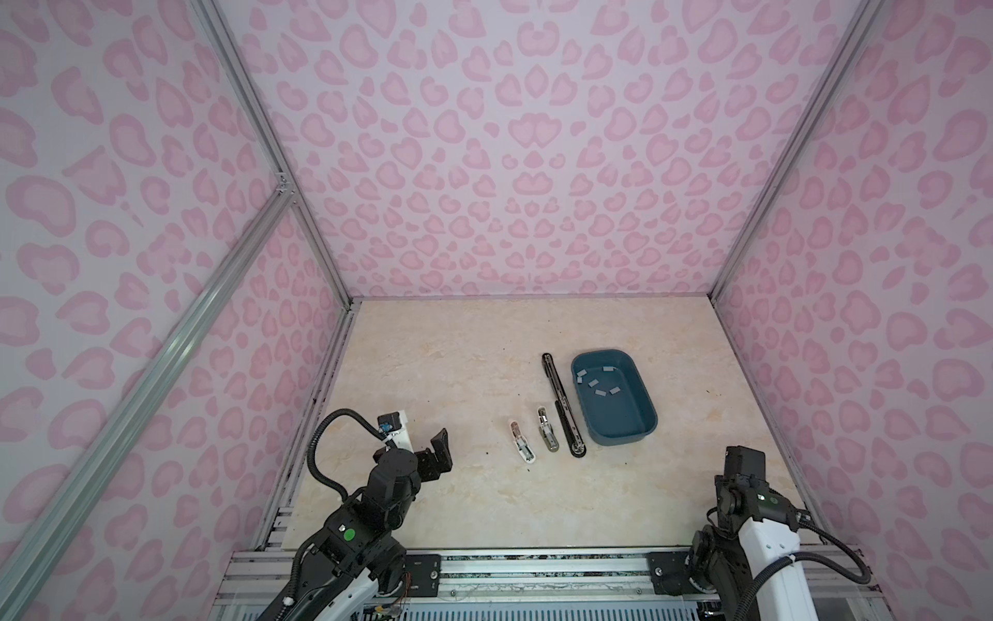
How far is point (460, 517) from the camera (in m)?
0.825
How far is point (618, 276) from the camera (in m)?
1.212
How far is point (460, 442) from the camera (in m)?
0.933
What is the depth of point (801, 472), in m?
0.921
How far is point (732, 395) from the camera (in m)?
1.011
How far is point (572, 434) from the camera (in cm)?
91.9
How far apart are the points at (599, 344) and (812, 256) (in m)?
0.536
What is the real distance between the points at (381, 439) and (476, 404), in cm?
37.0
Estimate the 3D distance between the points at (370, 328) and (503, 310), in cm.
41.1
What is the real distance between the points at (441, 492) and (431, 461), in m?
0.205
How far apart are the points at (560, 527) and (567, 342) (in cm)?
49.1
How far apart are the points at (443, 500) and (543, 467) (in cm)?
23.4
